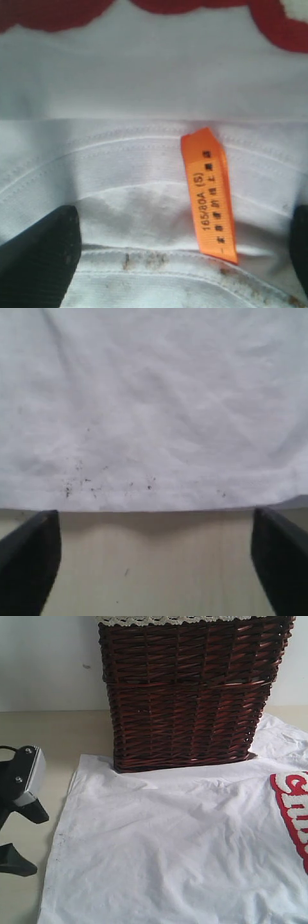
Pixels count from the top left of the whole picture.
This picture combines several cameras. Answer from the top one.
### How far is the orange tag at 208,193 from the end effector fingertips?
roughly 2.2 centimetres

